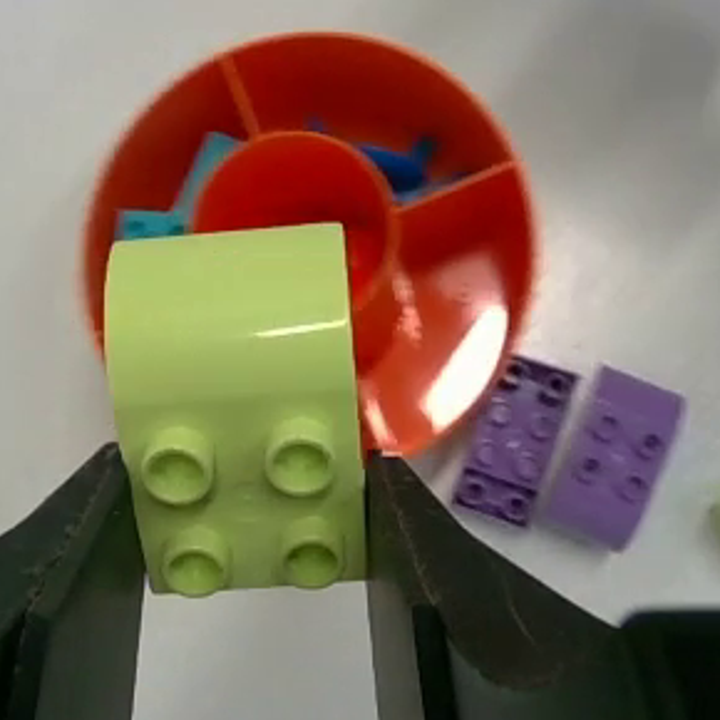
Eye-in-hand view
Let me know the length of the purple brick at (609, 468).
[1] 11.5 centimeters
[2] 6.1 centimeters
2
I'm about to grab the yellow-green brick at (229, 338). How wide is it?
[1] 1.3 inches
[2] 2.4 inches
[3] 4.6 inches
1
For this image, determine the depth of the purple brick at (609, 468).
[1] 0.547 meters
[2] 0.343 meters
2
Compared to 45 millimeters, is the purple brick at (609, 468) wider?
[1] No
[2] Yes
1
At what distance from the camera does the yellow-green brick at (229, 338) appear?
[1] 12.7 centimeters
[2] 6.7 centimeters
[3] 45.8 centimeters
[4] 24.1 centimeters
1
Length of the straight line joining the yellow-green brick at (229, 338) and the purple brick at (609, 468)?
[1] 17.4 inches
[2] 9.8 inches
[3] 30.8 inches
2
